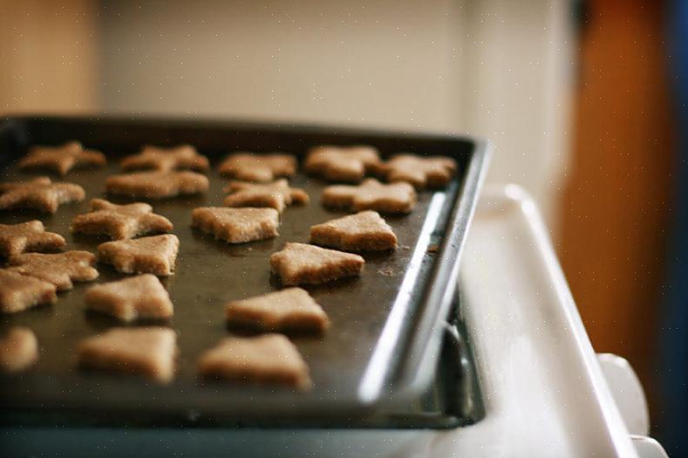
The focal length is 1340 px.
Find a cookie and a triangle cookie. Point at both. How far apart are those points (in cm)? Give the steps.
Cookie: pixel (256, 361), depth ≈ 63.6 cm
Triangle cookie: pixel (132, 352), depth ≈ 63.8 cm
Offset in the image plane ≈ 6.0 cm
Depth offset = 63.8 - 63.6 = 0.2 cm
Straight-line distance = √(offset in the image plane² + depth offset²) = √(6.0² + 0.2²) = 6.0 cm
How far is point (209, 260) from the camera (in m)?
0.831
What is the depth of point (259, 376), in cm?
62.9
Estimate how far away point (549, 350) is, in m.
0.770
